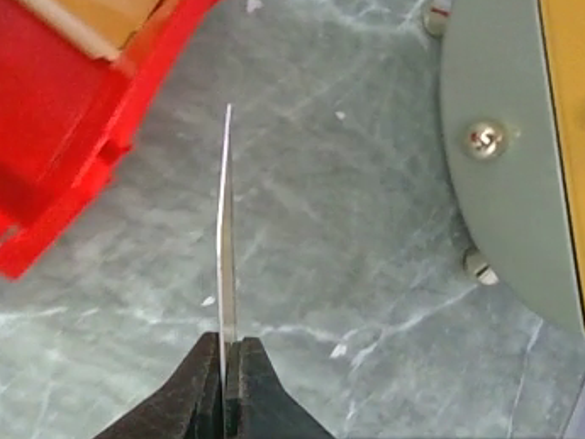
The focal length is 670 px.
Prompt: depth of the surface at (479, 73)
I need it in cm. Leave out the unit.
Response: 36.5

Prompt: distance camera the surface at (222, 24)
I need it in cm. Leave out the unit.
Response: 35.0

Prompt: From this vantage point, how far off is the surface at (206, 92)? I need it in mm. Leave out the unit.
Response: 344

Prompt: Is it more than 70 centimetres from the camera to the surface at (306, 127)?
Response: no

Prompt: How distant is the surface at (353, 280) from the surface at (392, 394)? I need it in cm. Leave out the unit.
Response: 7.5

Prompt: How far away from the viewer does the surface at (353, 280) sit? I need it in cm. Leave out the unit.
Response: 38.6

